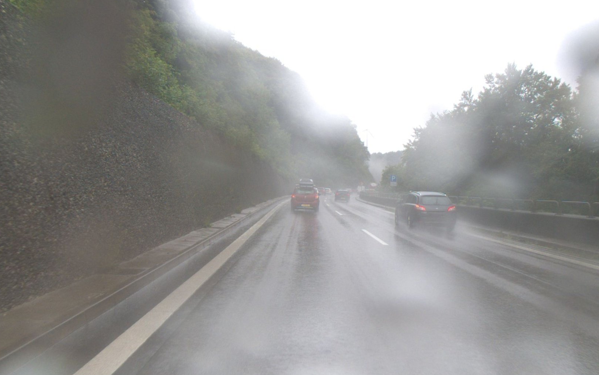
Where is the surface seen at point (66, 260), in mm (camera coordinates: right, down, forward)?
(-3122, 936, 8142)

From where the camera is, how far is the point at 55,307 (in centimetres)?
682

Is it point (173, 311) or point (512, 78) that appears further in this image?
point (512, 78)

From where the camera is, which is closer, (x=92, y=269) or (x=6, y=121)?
(x=6, y=121)

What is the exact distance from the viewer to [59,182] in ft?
28.5

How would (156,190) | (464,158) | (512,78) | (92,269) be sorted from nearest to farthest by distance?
(92,269), (156,190), (464,158), (512,78)

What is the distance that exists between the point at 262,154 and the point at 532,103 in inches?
1180

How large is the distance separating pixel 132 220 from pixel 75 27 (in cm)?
517

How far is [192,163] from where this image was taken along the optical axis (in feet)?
65.5

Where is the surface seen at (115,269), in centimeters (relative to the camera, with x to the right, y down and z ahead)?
(-295, 125, 970)

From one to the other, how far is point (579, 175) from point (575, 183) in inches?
70.2

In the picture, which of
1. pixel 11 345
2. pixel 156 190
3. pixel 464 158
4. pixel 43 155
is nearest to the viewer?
pixel 11 345

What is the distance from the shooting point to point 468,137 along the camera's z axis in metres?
63.6

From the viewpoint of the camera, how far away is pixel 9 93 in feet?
25.4

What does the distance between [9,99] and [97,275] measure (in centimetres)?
267

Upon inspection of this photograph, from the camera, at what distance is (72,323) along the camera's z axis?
6065mm

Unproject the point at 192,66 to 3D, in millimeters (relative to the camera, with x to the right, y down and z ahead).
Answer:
(-10647, -11479, 59939)

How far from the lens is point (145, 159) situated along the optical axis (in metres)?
13.9

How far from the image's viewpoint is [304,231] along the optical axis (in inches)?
1374

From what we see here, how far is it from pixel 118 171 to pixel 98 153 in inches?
29.9

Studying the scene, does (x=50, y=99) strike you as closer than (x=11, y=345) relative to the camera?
No

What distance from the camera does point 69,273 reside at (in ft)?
26.5

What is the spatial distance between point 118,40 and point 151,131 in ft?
17.0
